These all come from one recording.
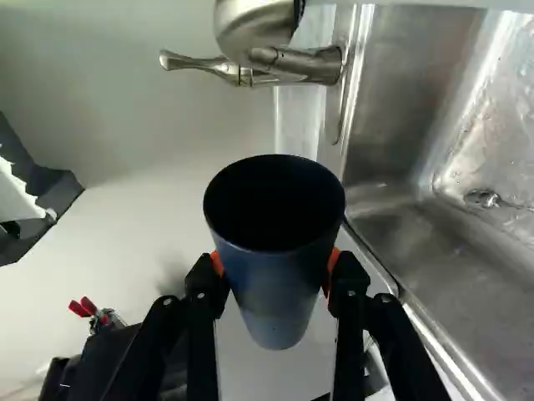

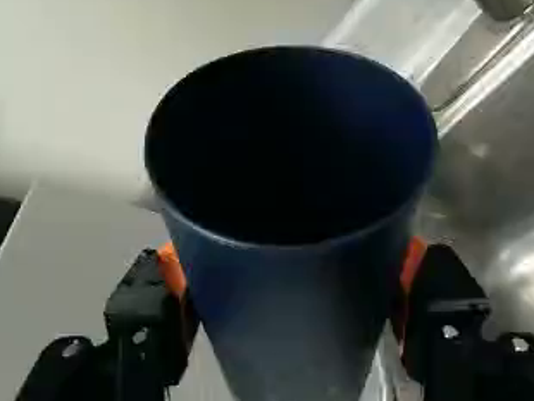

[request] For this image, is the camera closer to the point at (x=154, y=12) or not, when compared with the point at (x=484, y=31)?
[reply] No
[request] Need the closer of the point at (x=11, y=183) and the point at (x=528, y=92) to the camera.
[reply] point at (x=528, y=92)
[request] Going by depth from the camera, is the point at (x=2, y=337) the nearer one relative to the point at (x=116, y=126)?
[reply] Yes
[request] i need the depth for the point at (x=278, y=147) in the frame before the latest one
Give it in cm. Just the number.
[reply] 47.5
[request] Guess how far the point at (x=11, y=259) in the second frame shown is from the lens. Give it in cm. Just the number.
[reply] 46.5
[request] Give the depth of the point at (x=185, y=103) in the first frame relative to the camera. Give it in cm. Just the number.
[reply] 39.1
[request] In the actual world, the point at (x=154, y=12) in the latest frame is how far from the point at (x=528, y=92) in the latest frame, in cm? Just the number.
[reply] 39.1
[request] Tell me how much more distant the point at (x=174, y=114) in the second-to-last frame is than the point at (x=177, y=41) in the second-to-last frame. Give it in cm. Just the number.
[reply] 6.0
